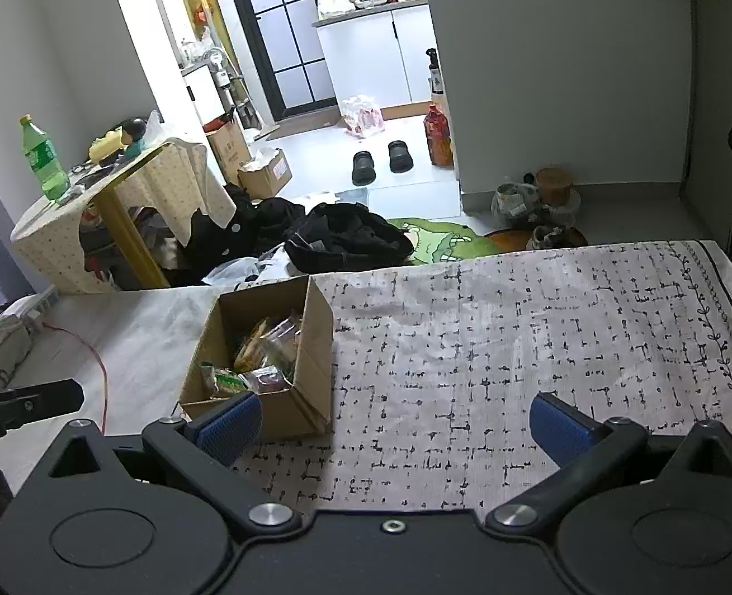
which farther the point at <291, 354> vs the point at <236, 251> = the point at <236, 251>
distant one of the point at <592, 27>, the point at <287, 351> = the point at <592, 27>
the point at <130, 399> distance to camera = 60.6 centimetres
